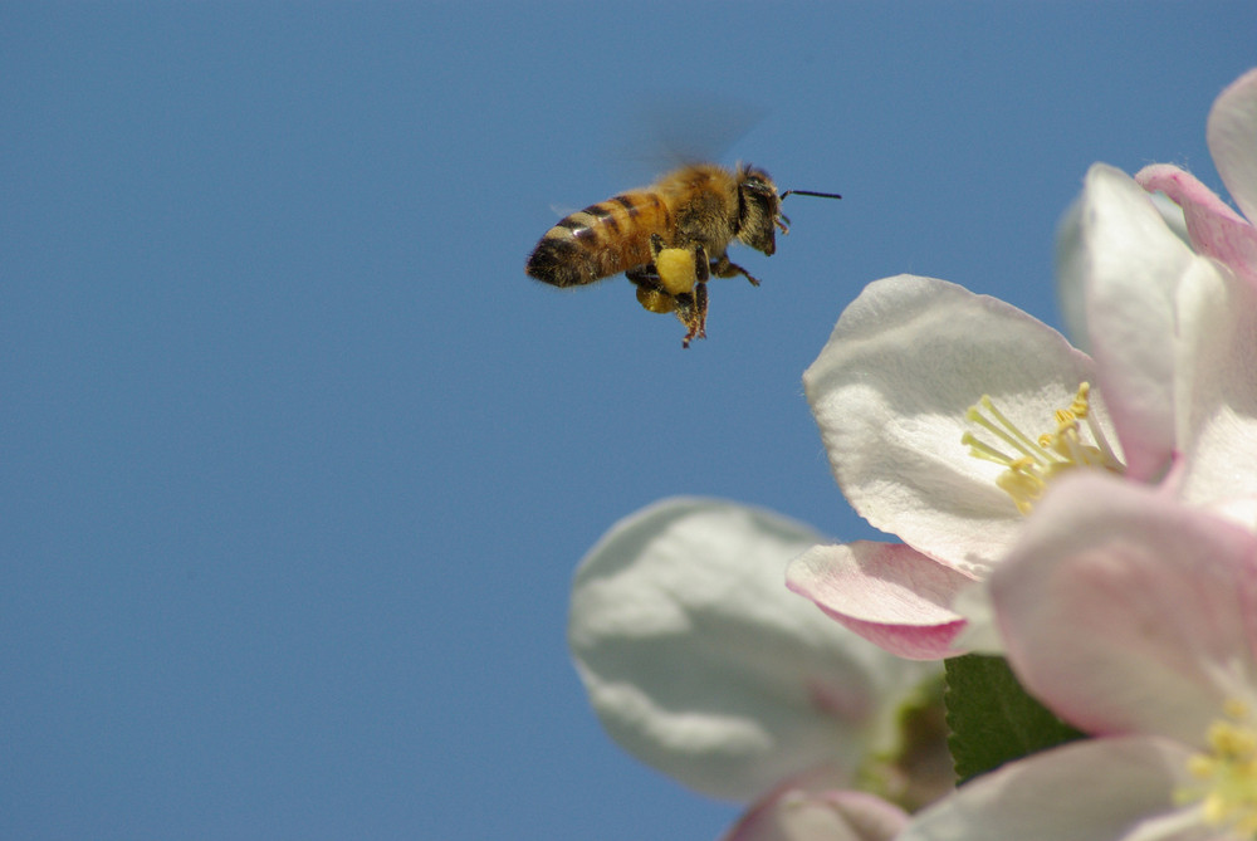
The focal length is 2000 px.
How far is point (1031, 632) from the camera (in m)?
0.068
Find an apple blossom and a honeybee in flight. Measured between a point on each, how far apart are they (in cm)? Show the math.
Apple blossom: pixel (730, 656), depth ≈ 9.9 cm
Honeybee in flight: pixel (668, 236), depth ≈ 11.7 cm
Difference in the image plane ≈ 2.3 cm
Depth difference = 11.7 − 9.9 = 1.8 cm
Total distance = √(difference in the image plane² + depth difference²) = √(2.3² + 1.8²) = 2.9 cm
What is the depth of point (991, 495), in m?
0.084
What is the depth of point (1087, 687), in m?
0.069
